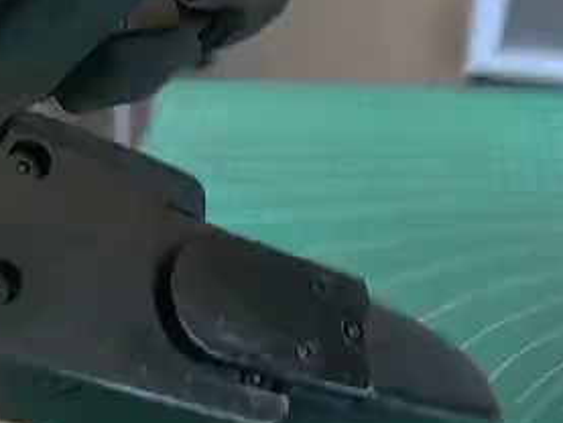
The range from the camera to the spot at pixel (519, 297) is 41.1 centimetres.
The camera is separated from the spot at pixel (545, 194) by 46.1 centimetres.
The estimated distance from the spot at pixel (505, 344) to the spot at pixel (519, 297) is 3.0 centimetres.
